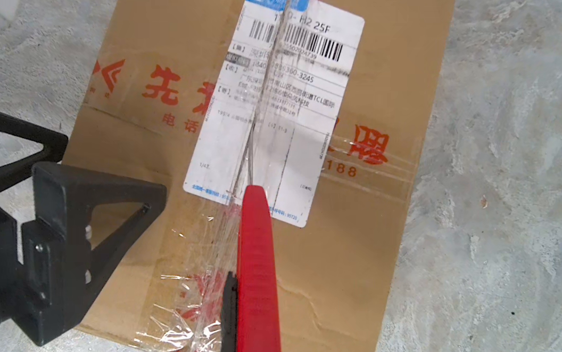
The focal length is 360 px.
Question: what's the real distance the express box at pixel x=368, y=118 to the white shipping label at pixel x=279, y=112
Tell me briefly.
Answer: Estimated: 5.6 cm.

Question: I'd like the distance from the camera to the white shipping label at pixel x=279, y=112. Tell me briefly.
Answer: Roughly 22.0 cm.

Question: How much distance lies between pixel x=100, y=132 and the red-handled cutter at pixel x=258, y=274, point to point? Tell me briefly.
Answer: Just about 15.0 cm.

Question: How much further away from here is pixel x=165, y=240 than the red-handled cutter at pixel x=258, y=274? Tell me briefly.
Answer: Roughly 9.0 cm farther from the camera.

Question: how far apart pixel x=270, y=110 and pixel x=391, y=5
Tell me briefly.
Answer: Best guess: 10.4 cm.

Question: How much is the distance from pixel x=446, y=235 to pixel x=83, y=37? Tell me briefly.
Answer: They're about 39.3 cm apart.

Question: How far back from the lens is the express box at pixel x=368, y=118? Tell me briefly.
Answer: About 23.0 cm.

